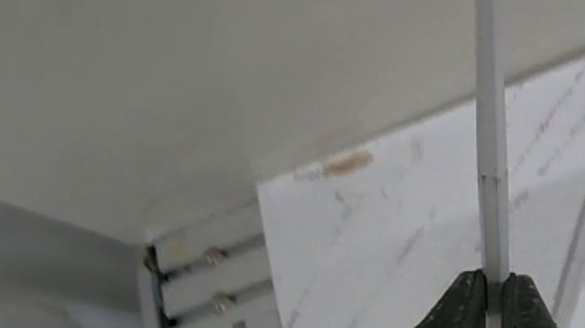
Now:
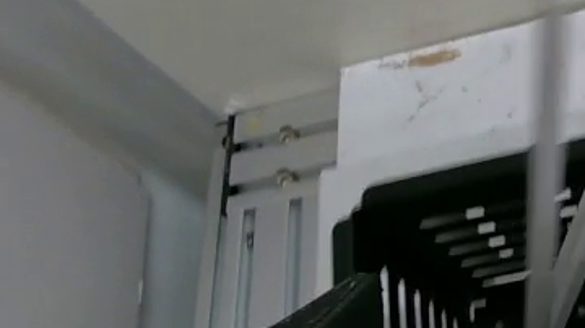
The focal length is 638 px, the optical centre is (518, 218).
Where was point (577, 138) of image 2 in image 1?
moved
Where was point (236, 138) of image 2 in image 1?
[161, 268]
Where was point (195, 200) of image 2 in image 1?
[127, 317]
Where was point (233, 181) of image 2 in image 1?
[169, 312]
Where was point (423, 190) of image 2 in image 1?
moved
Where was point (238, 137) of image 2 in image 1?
[163, 266]
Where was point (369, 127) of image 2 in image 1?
[298, 245]
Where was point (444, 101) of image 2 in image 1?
[366, 209]
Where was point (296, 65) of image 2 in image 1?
[210, 193]
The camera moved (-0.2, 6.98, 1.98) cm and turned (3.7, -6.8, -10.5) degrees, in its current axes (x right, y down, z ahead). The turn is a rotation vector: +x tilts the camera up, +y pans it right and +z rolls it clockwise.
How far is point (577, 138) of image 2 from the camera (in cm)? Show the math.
Match in image 1: it moved, so can't triangulate
Estimated depth ≈ 15.9 cm
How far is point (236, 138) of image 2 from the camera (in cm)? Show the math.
Match in image 1: (161, 268)
Lens distortion: small
With the camera's turn undone = (161, 268) rotated by (-3.7, 6.8, 10.5) degrees = (247, 250)
Disparity in y = 250 - 138 = 112 px
Pixels from centre = 250 - 218 = 32 px
Depth = (focal length · move down - pixels from centre · move ahead) / disparity = (638 · 6.98 - 32 · 1.98) / 112 = (4453.24 - 63.36) / 112 = 4389.88 / 112 = 39.2 cm
